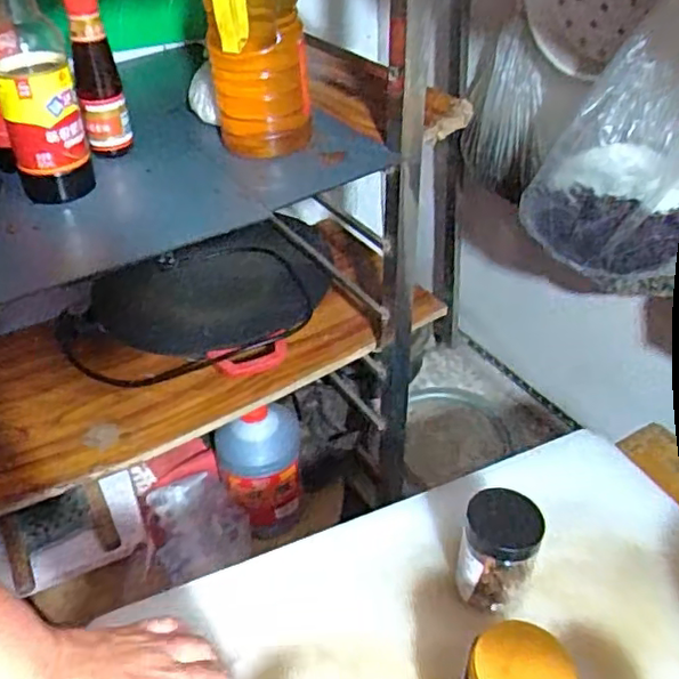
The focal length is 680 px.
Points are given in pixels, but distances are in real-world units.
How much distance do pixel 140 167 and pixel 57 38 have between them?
0.548ft

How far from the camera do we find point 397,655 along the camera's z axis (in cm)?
54.8

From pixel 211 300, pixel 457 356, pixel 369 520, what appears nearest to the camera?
pixel 369 520

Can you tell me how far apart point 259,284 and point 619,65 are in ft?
1.919

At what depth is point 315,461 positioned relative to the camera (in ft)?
3.827

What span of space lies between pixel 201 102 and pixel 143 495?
619 mm

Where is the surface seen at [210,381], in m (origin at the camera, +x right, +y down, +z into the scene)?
(-0.185, 0.060, 0.965)

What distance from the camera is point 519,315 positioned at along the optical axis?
4.154 ft

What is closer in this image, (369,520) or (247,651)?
(247,651)

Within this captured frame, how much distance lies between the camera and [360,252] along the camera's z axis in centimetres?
117.2

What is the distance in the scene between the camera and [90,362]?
978 mm

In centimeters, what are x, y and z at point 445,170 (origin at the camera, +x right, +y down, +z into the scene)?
(17.3, -27.6, 110.1)

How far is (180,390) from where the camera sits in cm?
95.5

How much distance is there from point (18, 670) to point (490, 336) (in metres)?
1.098

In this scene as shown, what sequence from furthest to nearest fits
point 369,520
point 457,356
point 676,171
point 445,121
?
point 457,356
point 445,121
point 676,171
point 369,520

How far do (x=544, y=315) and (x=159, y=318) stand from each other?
674 mm

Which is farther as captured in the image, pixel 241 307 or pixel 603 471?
pixel 241 307

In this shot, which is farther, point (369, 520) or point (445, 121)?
point (445, 121)

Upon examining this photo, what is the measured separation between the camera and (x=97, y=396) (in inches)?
37.07

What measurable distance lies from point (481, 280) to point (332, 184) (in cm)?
60.2

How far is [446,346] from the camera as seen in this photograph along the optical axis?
139.3 centimetres

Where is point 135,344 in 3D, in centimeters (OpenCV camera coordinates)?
(-30.4, 0.7, 99.0)

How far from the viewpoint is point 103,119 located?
2.437ft
